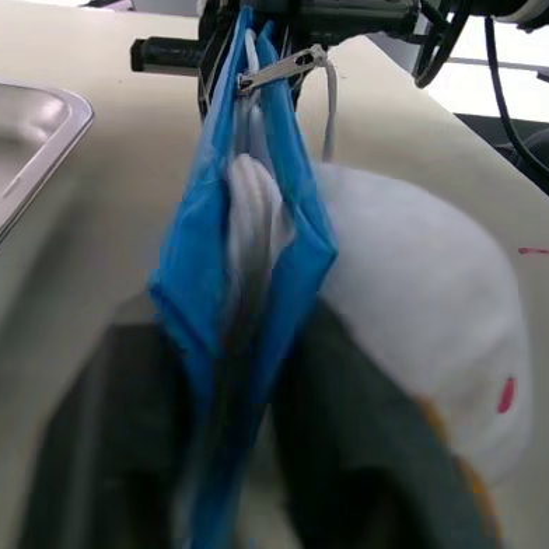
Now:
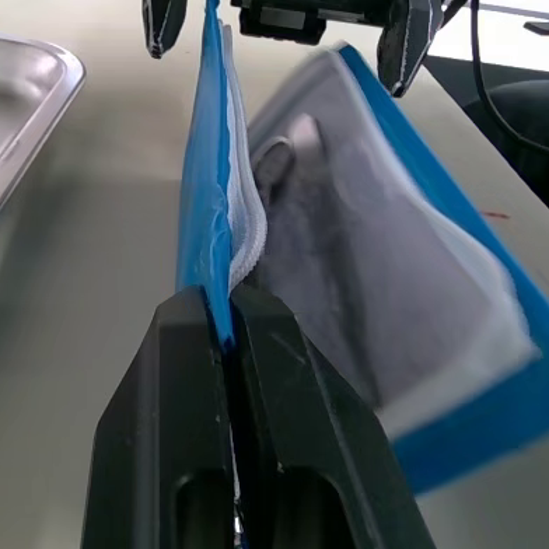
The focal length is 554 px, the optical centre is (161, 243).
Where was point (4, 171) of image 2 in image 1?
[2, 208]
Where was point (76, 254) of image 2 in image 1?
[80, 297]
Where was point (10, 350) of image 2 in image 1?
[0, 407]
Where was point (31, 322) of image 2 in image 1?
[26, 374]
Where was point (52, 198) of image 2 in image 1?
[56, 239]
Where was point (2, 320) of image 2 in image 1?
out of view
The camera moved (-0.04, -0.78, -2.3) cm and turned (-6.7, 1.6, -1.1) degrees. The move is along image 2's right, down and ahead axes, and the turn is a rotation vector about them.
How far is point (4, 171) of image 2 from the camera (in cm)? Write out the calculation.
In image 1: (2, 208)
Lens distortion: small
Without the rotation = (2, 208) rotated by (6.7, -1.6, 1.1) degrees = (-16, 138)
Parallax in y = 138 - 171 = -33 px
Pixels from centre = 138 - 243 = -105 px
Depth = (focal length × move down - pixels from centre × move ahead) / parallax = (554 × (-0.78) - (-105) × (-2.3)) / (-33) = (-432.12 - 241.5) / (-33) = -673.62 / (-33) = 20.4 cm
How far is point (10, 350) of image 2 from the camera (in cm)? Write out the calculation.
In image 1: (0, 407)
Lens distortion: small
Without the rotation = (0, 407) rotated by (6.7, -1.6, 1.1) degrees = (-15, 336)
Parallax in x = -15 - 10 = -25 px
Pixels from centre = -15 - 161 = -176 px
Depth = (focal length × move right - pixels from centre × move ahead) / parallax = (554 × (-0.04) - (-176) × (-2.3)) / (-25) = (-22.16 - 404.8) / (-25) = -426.96 / (-25) = 17.1 cm
